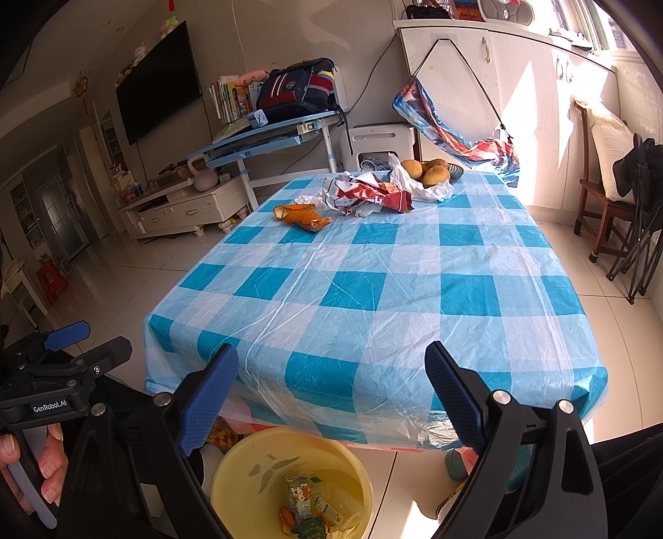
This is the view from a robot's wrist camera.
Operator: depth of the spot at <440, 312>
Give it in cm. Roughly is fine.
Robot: 20 centimeters
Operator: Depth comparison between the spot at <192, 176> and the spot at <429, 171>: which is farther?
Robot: the spot at <192, 176>
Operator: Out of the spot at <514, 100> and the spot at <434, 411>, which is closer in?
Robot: the spot at <434, 411>
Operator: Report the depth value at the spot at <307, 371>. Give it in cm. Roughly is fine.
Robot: 18 centimeters
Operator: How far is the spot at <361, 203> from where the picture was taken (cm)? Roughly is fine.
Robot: 37 centimeters
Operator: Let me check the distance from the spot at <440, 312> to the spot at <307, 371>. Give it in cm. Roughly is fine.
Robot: 12 centimeters
